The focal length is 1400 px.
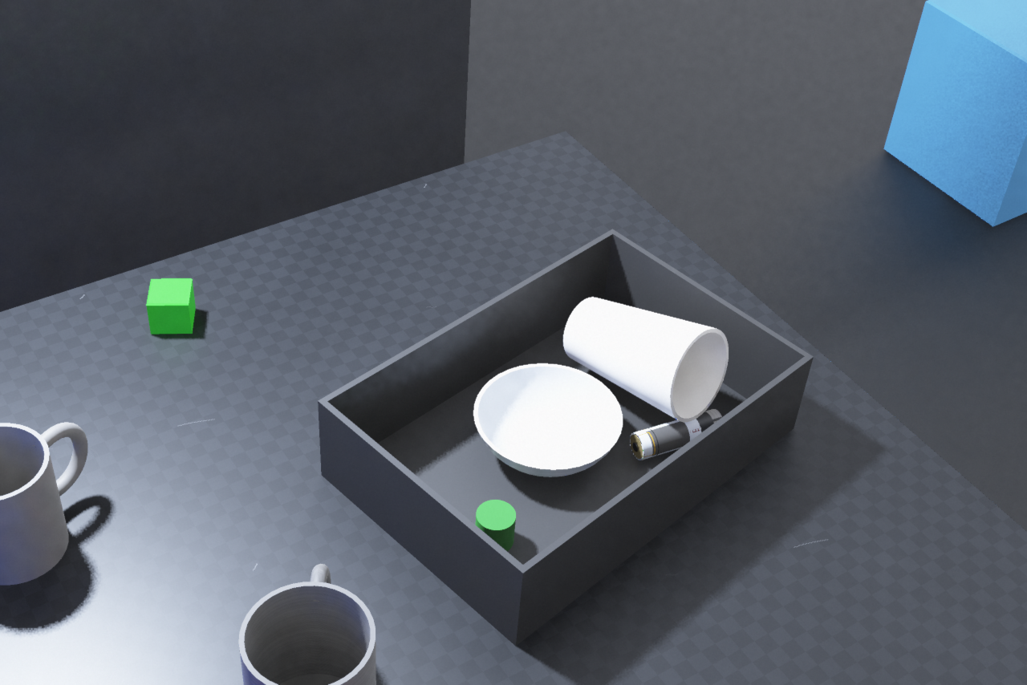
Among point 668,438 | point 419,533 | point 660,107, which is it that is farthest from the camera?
point 660,107

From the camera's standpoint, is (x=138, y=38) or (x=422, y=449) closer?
(x=422, y=449)

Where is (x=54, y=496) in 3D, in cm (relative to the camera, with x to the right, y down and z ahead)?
(-29.9, 10.0, 91.2)

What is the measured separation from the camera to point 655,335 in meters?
1.018

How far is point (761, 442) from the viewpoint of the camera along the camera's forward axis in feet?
3.409

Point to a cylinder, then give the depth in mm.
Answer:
[497,521], 950 mm

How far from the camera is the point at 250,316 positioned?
1134 millimetres

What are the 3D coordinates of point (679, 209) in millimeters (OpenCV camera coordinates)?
(316, -252, 2662)

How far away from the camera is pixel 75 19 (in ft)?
4.008

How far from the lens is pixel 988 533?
100.7 cm

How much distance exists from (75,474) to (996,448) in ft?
5.455

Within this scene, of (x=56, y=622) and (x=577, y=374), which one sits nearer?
(x=56, y=622)

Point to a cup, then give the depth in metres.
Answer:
[650,354], 1.013 metres

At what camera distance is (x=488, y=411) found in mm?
1038

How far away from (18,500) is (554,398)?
39.2cm

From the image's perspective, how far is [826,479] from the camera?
1037mm

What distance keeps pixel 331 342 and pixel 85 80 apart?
0.368 meters

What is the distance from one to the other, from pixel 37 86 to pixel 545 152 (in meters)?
0.463

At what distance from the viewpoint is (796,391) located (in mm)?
1036
